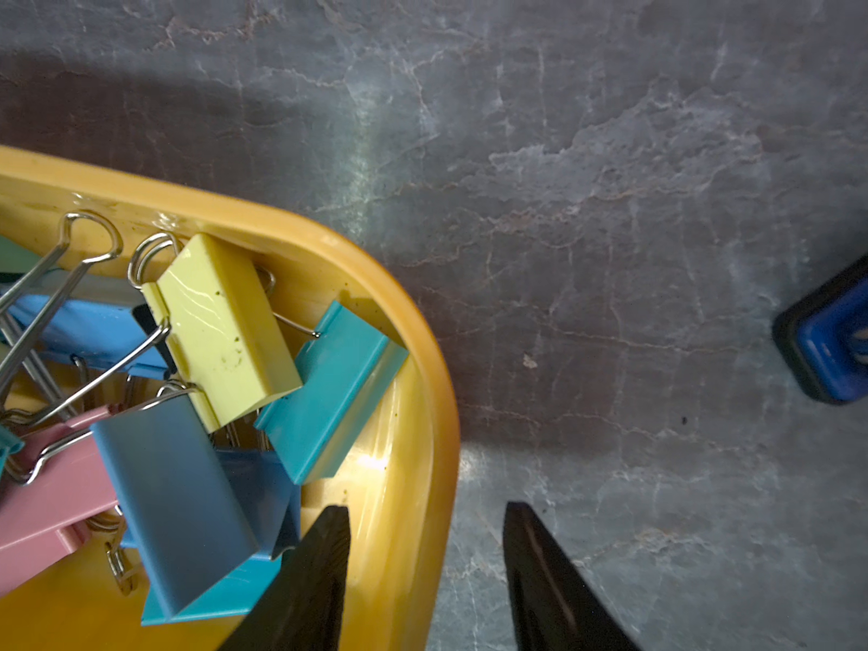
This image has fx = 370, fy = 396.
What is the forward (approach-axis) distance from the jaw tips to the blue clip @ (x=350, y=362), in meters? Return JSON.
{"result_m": 0.039}
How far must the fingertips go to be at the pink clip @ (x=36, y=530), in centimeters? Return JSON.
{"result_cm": 12.5}
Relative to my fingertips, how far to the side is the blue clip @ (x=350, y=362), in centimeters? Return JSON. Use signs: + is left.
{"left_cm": 2.4}
